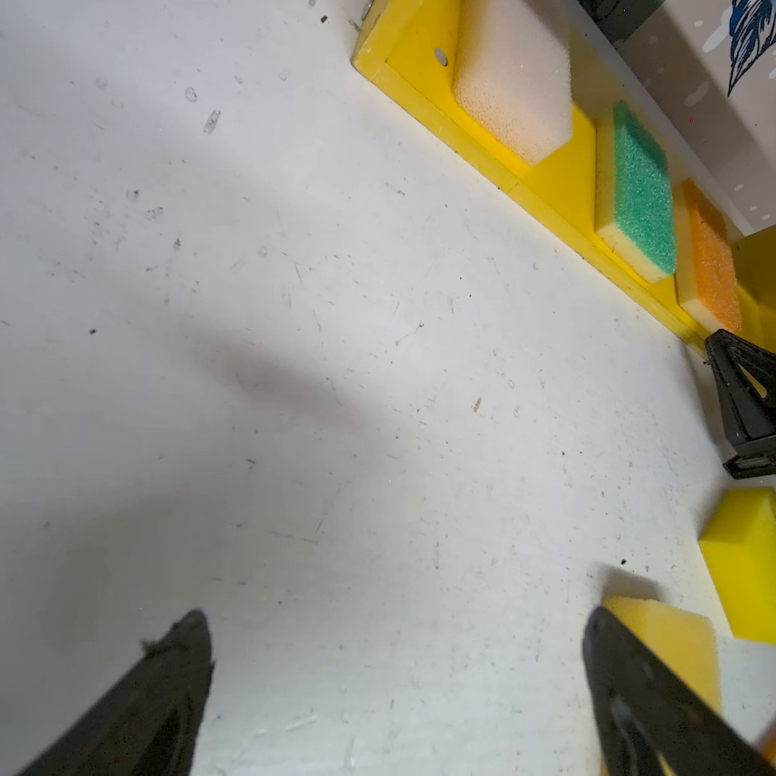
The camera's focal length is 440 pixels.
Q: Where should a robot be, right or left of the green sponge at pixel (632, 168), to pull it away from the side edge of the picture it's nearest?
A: Left.
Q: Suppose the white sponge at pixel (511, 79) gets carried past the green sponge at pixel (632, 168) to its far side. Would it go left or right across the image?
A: Right.
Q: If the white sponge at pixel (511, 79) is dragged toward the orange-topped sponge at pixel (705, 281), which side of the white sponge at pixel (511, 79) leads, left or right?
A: Right.
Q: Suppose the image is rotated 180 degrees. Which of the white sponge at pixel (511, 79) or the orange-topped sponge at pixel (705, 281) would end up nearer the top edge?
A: The orange-topped sponge.
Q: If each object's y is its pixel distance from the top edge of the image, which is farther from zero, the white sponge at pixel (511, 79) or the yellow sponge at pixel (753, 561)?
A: The yellow sponge.
